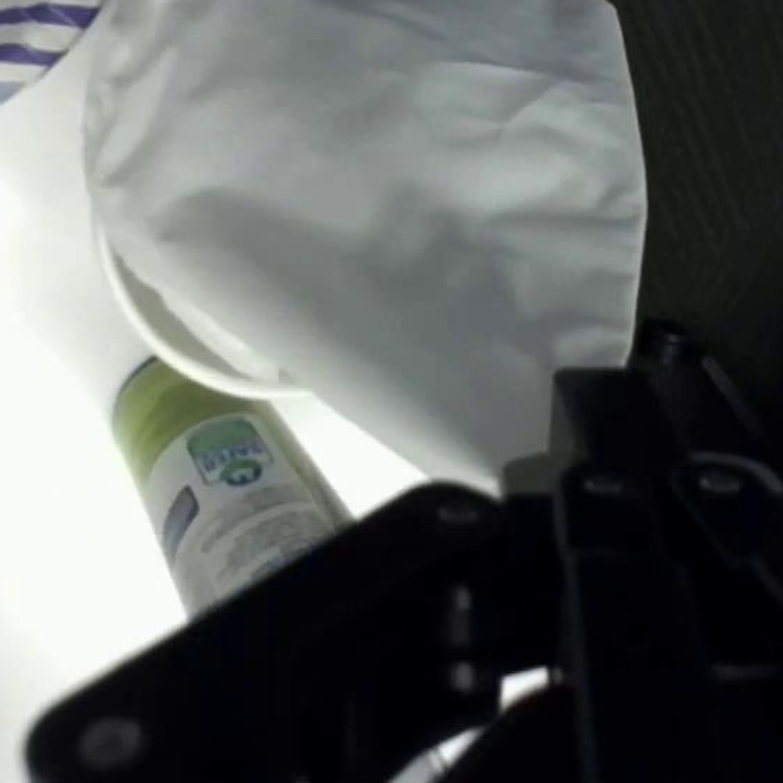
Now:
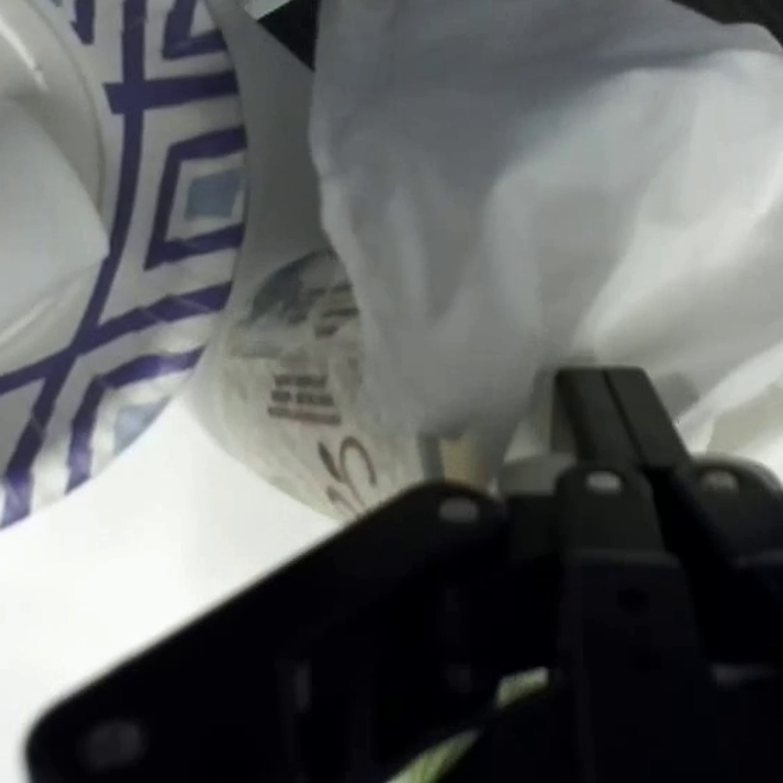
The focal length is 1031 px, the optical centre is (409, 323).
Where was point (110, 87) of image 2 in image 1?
out of view
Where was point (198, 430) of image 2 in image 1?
[44, 137]
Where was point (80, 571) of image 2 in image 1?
out of view
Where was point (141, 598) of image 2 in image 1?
out of view
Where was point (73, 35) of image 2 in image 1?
out of view
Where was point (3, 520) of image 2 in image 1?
out of view
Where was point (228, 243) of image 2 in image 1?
out of view
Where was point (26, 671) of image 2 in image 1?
out of view
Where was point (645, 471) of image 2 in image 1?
on the gripper
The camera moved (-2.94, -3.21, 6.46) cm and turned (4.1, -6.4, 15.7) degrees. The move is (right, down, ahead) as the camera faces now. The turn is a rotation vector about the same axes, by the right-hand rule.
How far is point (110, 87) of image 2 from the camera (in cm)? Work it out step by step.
In image 1: out of view, so can't triangulate
Estimated depth ≈ 21.7 cm
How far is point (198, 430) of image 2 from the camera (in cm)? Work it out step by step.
In image 1: (44, 137)
Lens distortion: small
Corrected for the turn = (44, 137) rotated by (-4.1, 6.4, -15.7) degrees = (145, 302)
Shift in y = 302 - 430 = -128 px
Pixels from centre = 302 - 323 = -21 px
Depth = (focal length · move down - pixels from centre · move ahead) / shift = (1031 · (-3.21) - (-21) · 6.46) / (-128) = (-3309.51 - (-135.66)) / (-128) = -3173.85 / (-128) = 24.8 cm
